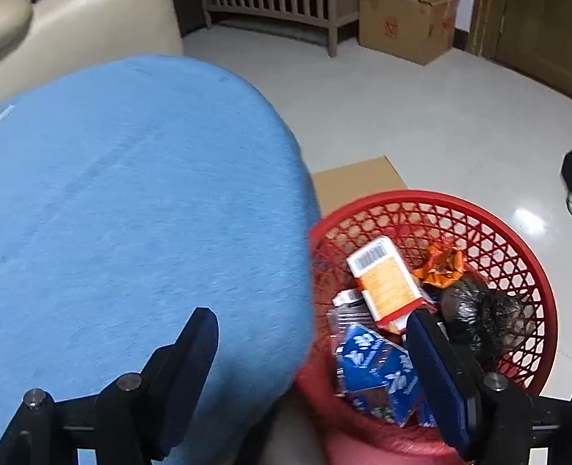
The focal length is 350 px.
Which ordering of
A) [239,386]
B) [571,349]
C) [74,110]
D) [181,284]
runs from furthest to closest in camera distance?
[571,349] > [74,110] > [181,284] > [239,386]

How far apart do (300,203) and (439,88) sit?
1568 millimetres

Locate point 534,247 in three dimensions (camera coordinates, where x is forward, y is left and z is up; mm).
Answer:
(881, -777, -51)

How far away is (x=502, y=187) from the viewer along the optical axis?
1046 mm

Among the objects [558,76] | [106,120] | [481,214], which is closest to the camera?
[481,214]

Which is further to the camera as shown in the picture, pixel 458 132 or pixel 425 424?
pixel 458 132

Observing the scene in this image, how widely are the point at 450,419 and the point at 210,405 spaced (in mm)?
146

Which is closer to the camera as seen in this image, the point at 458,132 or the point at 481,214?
the point at 481,214

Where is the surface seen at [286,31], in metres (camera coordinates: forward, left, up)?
(1.982, 0.013, 1.307)

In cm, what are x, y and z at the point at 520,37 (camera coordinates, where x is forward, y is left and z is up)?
(141.9, -134.0, 113.7)

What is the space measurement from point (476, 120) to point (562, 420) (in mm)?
1548

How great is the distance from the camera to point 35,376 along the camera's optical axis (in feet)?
0.62

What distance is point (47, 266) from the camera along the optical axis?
0.830 feet

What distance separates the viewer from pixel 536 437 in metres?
0.06

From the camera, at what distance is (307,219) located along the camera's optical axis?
25.9 centimetres

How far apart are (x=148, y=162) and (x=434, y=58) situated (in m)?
1.90

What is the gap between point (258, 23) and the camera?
2114mm

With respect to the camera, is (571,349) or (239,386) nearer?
(239,386)

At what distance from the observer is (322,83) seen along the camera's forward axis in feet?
5.11

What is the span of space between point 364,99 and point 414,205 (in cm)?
127.0

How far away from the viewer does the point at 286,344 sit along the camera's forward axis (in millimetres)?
197

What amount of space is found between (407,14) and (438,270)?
1.69 metres

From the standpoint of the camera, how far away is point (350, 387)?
0.27 metres
